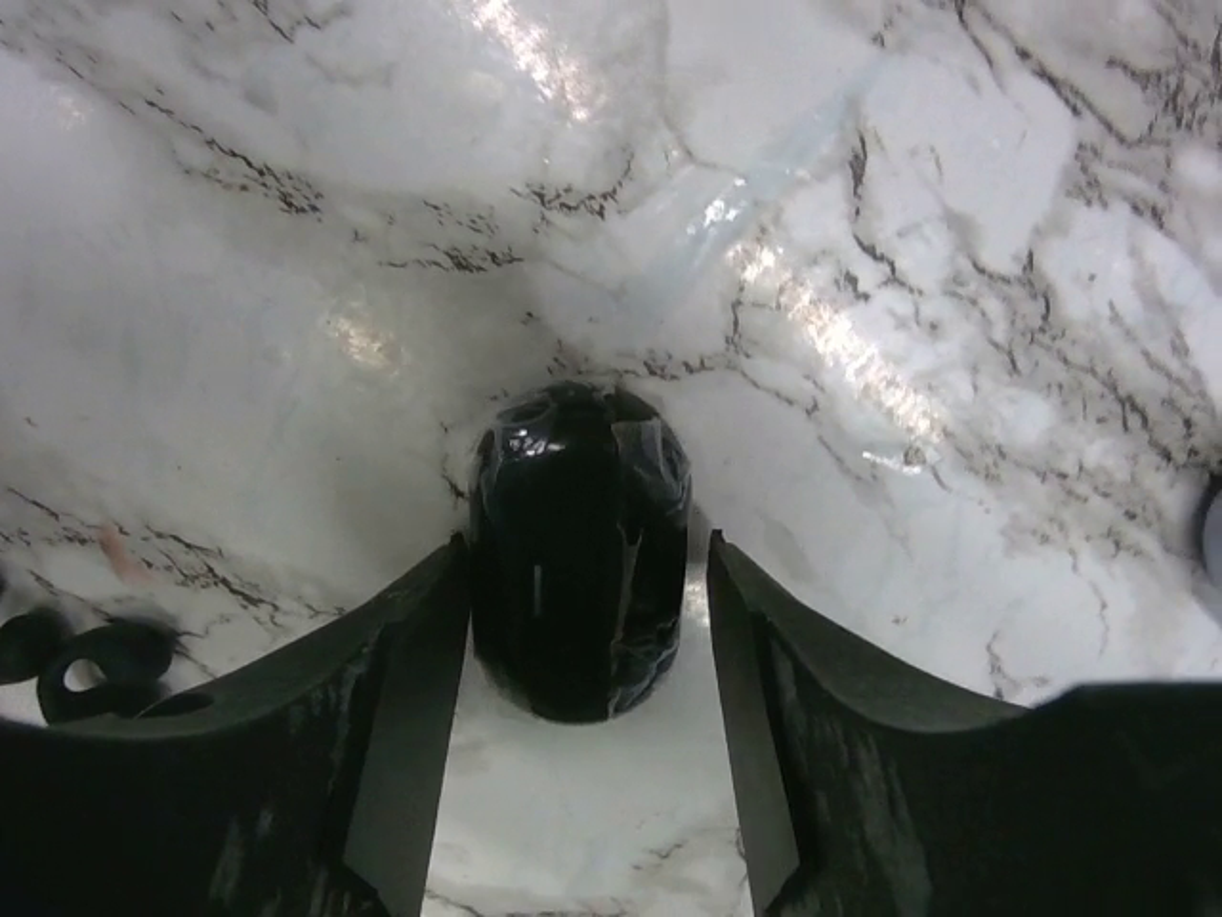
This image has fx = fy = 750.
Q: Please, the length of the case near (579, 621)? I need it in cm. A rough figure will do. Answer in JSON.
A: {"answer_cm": 6}
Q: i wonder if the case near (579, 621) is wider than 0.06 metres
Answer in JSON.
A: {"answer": false}
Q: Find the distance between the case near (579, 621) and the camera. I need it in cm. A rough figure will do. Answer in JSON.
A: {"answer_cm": 13}
